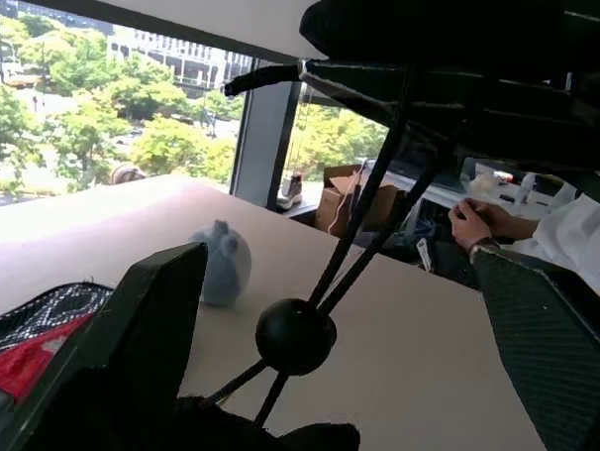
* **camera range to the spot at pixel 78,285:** 33.2 cm
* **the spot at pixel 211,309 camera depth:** 37.4 cm
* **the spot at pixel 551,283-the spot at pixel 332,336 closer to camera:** the spot at pixel 551,283
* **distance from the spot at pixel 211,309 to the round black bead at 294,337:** 28.5 cm
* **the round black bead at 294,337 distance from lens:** 10.6 cm
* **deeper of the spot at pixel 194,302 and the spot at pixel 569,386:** the spot at pixel 194,302
